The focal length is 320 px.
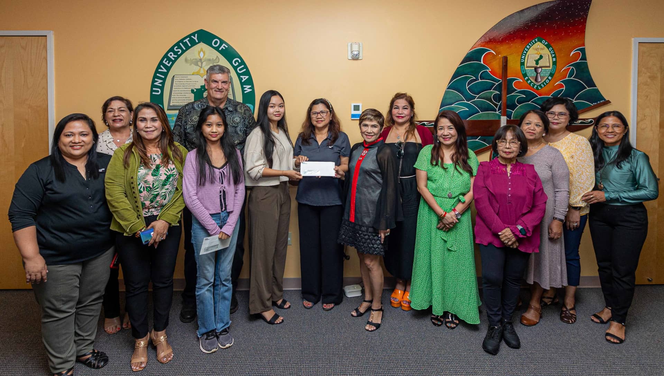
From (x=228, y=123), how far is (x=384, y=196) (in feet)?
4.55

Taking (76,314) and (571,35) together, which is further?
(571,35)

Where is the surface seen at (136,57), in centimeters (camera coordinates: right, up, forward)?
(-187, 125, 302)

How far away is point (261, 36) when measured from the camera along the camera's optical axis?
3045 millimetres

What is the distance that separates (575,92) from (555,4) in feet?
2.85

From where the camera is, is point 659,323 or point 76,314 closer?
point 76,314

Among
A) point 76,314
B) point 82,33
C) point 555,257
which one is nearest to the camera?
point 76,314

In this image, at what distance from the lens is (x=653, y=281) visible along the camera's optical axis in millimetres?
3271

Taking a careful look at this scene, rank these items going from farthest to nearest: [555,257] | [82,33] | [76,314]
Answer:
[82,33] → [555,257] → [76,314]

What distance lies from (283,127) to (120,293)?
241cm

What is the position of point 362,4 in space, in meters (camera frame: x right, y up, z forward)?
(0.30, 1.77, 3.04)

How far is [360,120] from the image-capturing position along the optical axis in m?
2.41

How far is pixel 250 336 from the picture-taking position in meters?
2.38

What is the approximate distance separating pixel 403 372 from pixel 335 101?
2.33 m

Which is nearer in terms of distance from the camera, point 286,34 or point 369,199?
point 369,199

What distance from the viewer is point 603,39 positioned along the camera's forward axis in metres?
3.09

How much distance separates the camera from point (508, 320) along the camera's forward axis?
231cm

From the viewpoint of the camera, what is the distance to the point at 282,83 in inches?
121

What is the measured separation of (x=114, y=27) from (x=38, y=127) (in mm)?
1213

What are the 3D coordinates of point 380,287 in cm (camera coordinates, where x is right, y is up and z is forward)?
(39, -79, 251)

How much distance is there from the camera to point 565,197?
237 cm

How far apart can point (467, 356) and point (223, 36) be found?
3367 millimetres

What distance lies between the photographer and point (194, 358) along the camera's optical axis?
83.7 inches
